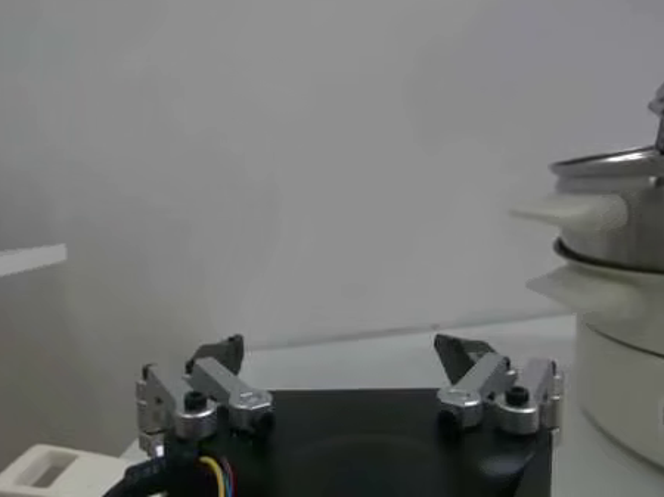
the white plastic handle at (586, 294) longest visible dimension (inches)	3.0
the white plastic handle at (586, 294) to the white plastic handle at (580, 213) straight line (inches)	2.2
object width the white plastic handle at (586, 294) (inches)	1.1
